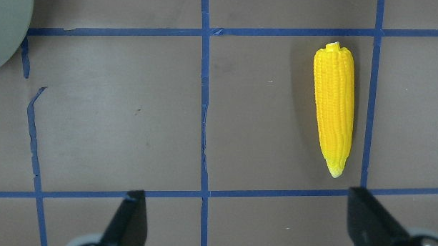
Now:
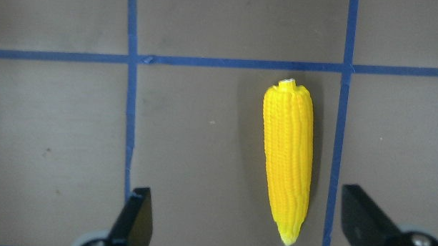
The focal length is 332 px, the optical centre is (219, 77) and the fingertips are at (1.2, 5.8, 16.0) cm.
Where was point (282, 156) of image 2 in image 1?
[332, 103]
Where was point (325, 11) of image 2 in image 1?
out of view
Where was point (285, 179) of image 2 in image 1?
[334, 122]
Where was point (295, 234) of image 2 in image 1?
[341, 167]
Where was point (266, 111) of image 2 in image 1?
[317, 68]
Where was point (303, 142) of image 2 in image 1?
[348, 91]
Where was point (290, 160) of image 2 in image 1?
[338, 106]
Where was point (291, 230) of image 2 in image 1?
[338, 163]
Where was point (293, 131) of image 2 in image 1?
[340, 83]
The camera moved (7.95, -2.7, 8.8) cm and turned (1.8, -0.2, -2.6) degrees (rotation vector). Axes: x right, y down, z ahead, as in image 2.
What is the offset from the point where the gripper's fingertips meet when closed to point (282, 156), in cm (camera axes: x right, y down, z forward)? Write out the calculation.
Match in image 1: (332, 103)
Lens distortion: small
Corrected for the turn = (332, 103) rotated by (-1.8, 0.2, 2.6) degrees = (332, 119)
Shift in x = 332 - 282 = 50 px
Pixels from centre = 332 - 219 = 113 px
Depth = (focal length × move right - pixels from centre × move ahead) / shift = (332 × 7.95 - 113 × 8.8) / 50 = (2639.4 - 994.4) / 50 = 1645 / 50 = 32.9 cm
Right of the camera = (x - centre x) × depth / focal length = (282 - 219) × 32.9 / 332 = 6.2 cm
Down from the camera = (y - centre y) × depth / focal length = (156 - 77) × 32.9 / 332 = 7.8 cm
Offset = (right, down, depth) - fingertips = (6.2, 7.8, 32.9) - (1.2, 5.8, 16.0) = (5.0, 2.0, 16.9) cm
Between the fingers? no
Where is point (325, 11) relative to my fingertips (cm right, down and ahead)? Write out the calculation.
Match in image 1: out of view, so can't triangulate
Depth by eye ≈ 35.4 cm
Right of the camera = (x - centre x) × depth / focal length = (325 - 219) × 35.4 / 332 = 11.3 cm
Down from the camera = (y - centre y) × depth / focal length = (11 - 77) × 35.4 / 332 = -7.0 cm
Offset = (right, down, depth) - fingertips = (11.3, -7.0, 35.4) - (1.2, 5.8, 16.0) = (10.1, -12.8, 19.4) cm
Between the fingers? no
